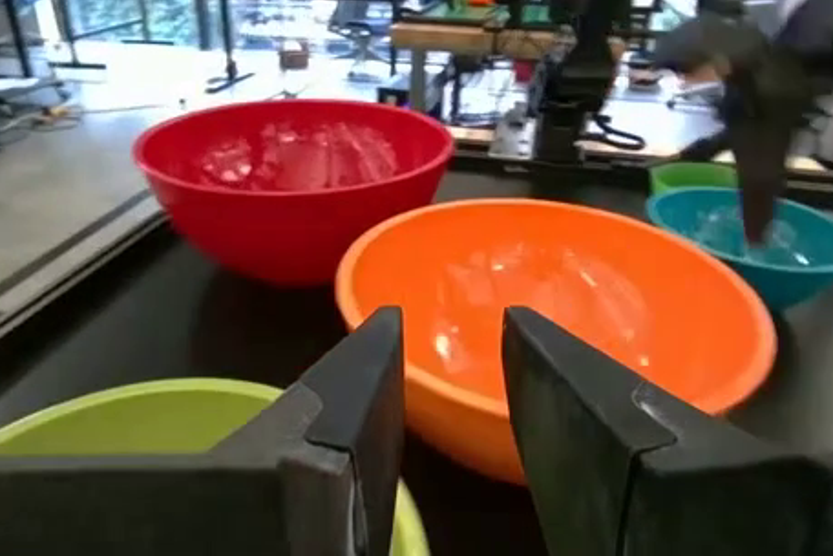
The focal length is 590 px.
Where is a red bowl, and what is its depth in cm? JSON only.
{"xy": [276, 174], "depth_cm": 57.2}
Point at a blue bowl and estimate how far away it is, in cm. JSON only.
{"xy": [788, 269], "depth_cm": 40.0}
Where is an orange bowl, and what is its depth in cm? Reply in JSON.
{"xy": [459, 260], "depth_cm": 40.6}
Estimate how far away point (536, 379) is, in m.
0.086
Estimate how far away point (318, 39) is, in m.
3.897
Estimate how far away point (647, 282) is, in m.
0.366
